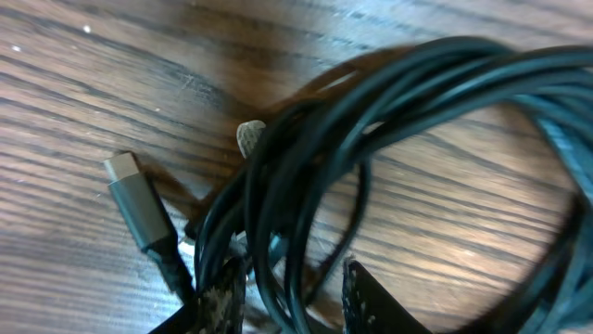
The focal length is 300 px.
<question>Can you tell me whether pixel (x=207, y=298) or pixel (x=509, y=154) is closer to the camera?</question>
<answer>pixel (x=207, y=298)</answer>
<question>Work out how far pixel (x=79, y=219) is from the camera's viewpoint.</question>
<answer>9.8 cm</answer>
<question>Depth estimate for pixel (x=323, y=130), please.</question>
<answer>7.9 cm</answer>
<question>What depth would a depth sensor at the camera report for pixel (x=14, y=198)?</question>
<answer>9.3 cm</answer>
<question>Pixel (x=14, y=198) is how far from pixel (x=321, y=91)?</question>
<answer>10.1 cm</answer>
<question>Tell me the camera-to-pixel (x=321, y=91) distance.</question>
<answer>9.0 cm</answer>
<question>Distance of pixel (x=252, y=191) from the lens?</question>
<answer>8.4 cm</answer>
